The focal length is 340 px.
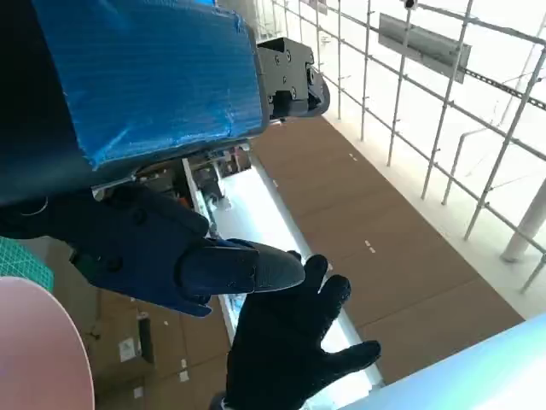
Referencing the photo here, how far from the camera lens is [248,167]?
3549 mm

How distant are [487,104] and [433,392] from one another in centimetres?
219.1

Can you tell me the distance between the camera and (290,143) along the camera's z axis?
3.32 metres

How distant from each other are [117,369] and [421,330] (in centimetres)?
160.9

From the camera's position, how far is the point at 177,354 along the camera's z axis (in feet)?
6.32

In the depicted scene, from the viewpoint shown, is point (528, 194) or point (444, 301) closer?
point (444, 301)

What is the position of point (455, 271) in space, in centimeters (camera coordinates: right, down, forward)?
(111.4, 39.1, 202.1)

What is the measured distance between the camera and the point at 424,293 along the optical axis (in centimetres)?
194.6

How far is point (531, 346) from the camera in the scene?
1005mm

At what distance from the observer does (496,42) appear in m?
2.18

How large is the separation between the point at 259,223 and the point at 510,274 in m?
1.90

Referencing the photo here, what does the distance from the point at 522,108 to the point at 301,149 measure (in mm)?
1731

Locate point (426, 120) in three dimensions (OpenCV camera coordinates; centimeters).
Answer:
(134.5, -74.7, 288.9)

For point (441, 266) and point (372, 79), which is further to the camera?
point (372, 79)

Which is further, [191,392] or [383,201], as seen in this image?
[383,201]

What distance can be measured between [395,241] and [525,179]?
101.1 cm

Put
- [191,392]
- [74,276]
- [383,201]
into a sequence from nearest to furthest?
[191,392]
[74,276]
[383,201]

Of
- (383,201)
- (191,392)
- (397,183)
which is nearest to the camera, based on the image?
(191,392)

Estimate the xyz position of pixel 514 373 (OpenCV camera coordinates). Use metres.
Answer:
(0.696, 0.478, 0.950)

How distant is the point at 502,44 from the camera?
2151 millimetres

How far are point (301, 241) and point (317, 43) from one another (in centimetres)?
270.4

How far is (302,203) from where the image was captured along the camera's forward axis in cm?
267.8

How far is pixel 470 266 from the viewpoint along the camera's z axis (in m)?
2.03
